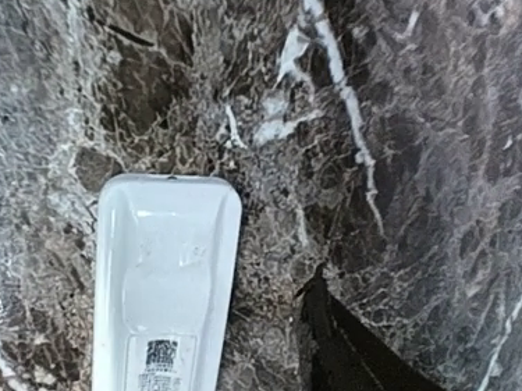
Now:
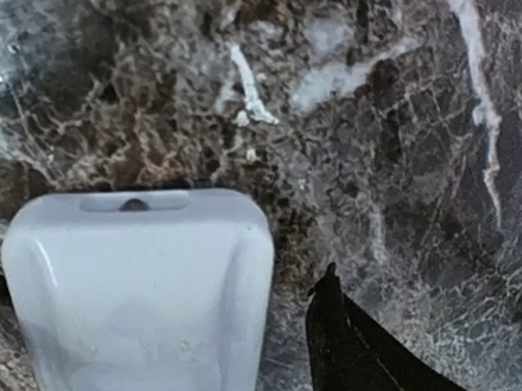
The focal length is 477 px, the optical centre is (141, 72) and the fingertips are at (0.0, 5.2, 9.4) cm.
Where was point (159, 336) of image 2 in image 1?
[183, 242]
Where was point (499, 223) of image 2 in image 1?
[381, 230]
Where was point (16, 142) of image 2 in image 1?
[110, 145]
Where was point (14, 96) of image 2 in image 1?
[115, 120]
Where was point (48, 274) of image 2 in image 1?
[127, 204]
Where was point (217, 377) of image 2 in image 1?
[208, 279]
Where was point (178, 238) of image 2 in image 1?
[197, 192]
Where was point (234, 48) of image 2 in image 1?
[227, 107]
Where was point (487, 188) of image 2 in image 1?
[370, 204]
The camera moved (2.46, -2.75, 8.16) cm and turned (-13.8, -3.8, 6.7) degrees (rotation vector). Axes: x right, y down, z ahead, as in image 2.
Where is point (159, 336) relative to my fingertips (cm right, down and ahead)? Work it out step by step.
Same point in image 1: (183, 242)
Lens distortion: noticeable, but triangulation still works here
Corrected for the turn = (183, 242) rotated by (13.8, 3.8, -6.7) degrees = (224, 114)
Parallax in y = 114 - 336 = -222 px
Pixels from centre = 114 - 72 = 42 px
Depth = (focal length × move down - pixels from centre × move ahead) / parallax = (477 × (-2.75) - 42 × 8.16) / (-222) = (-1311.75 - 342.72) / (-222) = -1654.47 / (-222) = 7.5 cm
Right of the camera ≈ 0.3 cm
Down from the camera ≈ 4.6 cm
From the fingertips = (right, down, depth) - fingertips = (0.3, 4.6, 7.5) - (0.0, 5.2, 9.4) = (0.3, -0.6, -1.9) cm
Would closing now pinch that exact spot? maybe
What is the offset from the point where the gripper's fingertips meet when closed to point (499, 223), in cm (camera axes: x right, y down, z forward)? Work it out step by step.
Same point in image 1: (381, 230)
Lens distortion: noticeable, but triangulation still works here
Corrected for the turn = (381, 230) rotated by (13.8, 3.8, -6.7) degrees = (421, 83)
Parallax in y = 83 - 223 = -140 px
Pixels from centre = 83 - 72 = 11 px
Depth = (focal length × move down - pixels from centre × move ahead) / parallax = (477 × (-2.75) - 11 × 8.16) / (-140) = (-1311.75 - 89.76) / (-140) = -1401.51 / (-140) = 10.0 cm
Right of the camera ≈ 9.7 cm
Down from the camera ≈ 4.1 cm
From the fingertips = (right, down, depth) - fingertips = (9.7, 4.1, 10.0) - (0.0, 5.2, 9.4) = (9.7, -1.1, 0.6) cm
Would closing now pinch that exact spot? no
